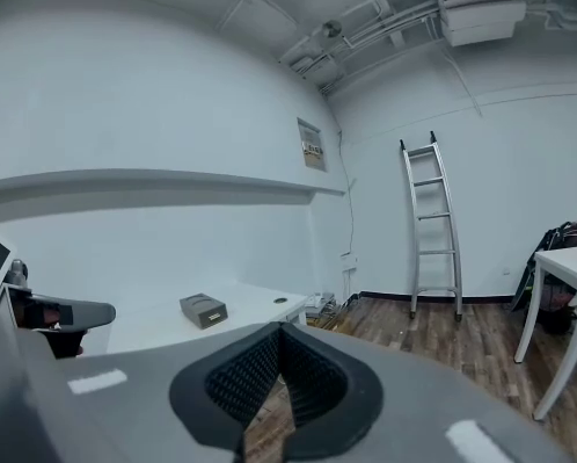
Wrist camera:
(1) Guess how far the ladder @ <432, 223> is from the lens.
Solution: 5.3 feet
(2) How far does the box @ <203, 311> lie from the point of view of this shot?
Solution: 1.9 feet
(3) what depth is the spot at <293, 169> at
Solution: 5.0 feet
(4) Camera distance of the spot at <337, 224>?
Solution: 6.9 feet
